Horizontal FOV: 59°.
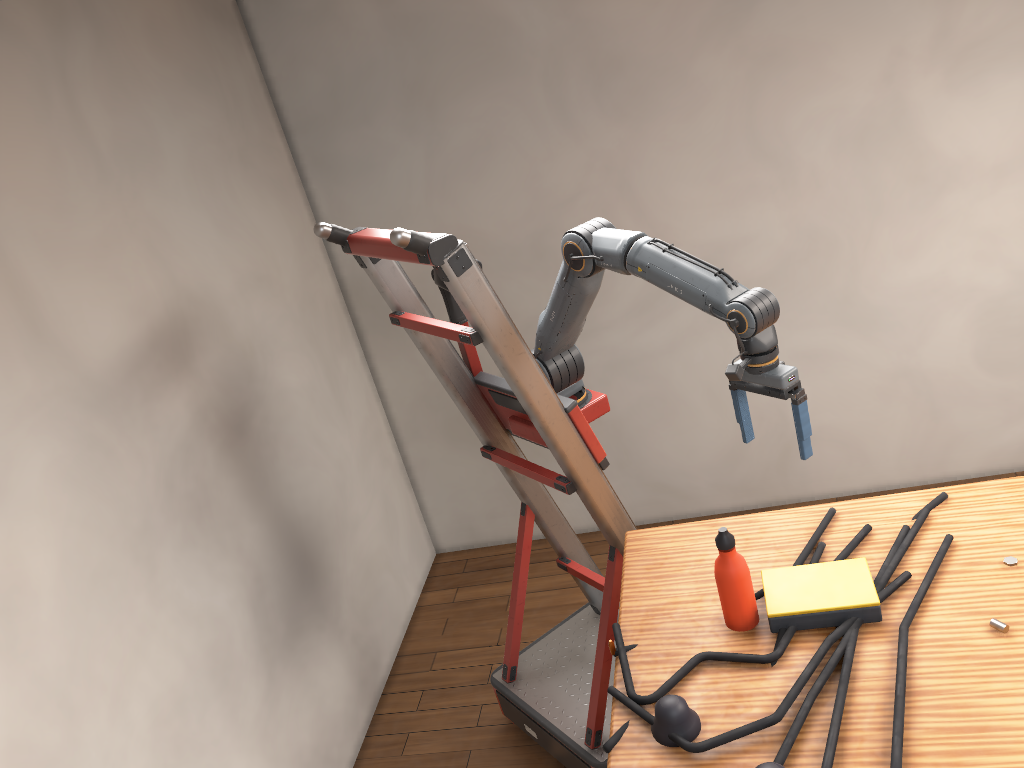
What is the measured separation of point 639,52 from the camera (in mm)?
2774

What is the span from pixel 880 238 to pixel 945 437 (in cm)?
77.2

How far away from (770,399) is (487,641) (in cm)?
129.6

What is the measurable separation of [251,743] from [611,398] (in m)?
1.668

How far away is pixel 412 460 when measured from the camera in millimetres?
3532

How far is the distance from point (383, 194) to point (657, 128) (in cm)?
94.1

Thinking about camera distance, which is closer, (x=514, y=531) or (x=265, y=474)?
(x=265, y=474)

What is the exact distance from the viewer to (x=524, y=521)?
8.287ft

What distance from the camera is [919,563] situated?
177.0 cm

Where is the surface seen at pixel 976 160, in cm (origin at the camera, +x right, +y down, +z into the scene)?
(141.2, -67.9, 275.5)

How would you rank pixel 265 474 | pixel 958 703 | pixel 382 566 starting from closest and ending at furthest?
pixel 958 703
pixel 265 474
pixel 382 566

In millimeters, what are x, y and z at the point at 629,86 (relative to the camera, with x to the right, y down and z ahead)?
(366, -926, 2820)

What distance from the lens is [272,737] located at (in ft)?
7.734

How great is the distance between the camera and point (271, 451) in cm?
260.9

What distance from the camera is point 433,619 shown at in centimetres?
330.3

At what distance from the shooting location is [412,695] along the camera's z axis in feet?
9.699

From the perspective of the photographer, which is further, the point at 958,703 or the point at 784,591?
the point at 784,591

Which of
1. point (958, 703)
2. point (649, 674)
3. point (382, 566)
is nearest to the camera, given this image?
point (958, 703)

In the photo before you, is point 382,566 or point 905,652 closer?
point 905,652

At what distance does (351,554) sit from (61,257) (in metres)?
1.405

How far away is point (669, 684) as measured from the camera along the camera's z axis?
1.636m

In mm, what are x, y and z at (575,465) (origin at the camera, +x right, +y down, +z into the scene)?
(145, 186, 2072)

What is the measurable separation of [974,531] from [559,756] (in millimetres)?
1224
